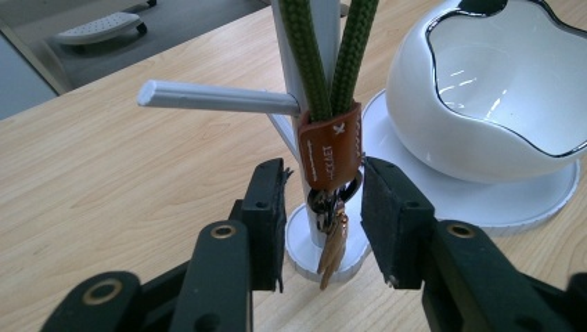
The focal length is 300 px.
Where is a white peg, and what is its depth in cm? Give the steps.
Pixel: (215, 97)
Opposite edges: (139, 92), (295, 101)
Apparent span = sqrt((295 - 139)**2 + (101 - 92)**2) = 156 px
Actual span ~ 4.1 cm
Depth = focal length * actual span / apparent span = 300 * 4.1 / 156 = 7.9 cm
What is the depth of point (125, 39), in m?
1.97
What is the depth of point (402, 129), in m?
0.21
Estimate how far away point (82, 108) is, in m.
0.35
